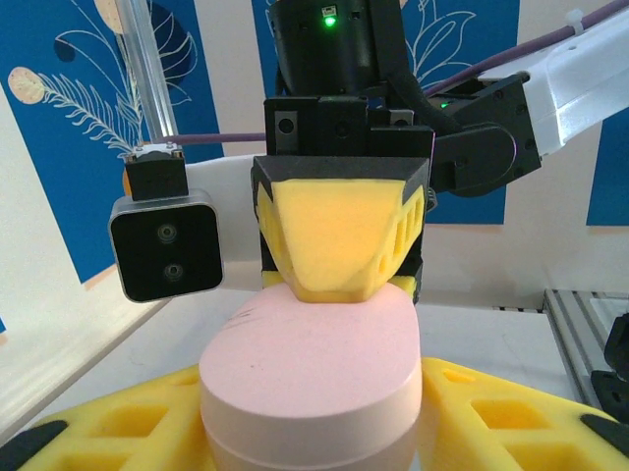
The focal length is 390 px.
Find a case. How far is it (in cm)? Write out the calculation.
Location: (310, 358)
Edges: (200, 377), (421, 377)
Span in pixels = 421 - 200 = 221 px
Actual span ≈ 3.6 cm
Distance = focal length * actual span / span in pixels = 390 * 3.6 / 221 = 6.4 cm
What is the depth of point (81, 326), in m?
0.638
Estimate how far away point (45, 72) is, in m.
0.578
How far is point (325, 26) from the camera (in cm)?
19.1
